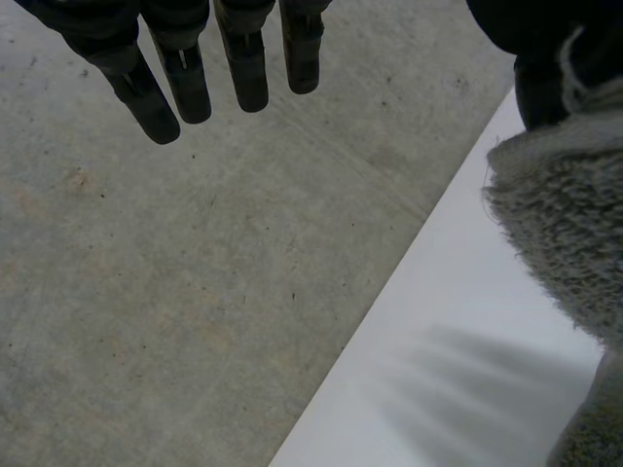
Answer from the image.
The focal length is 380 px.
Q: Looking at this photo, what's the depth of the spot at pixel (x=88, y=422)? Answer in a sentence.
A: The depth is 0.456 m.
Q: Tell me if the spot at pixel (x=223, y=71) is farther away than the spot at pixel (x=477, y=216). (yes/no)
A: Yes.
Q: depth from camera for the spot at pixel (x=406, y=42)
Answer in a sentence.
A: It's about 0.584 m away.
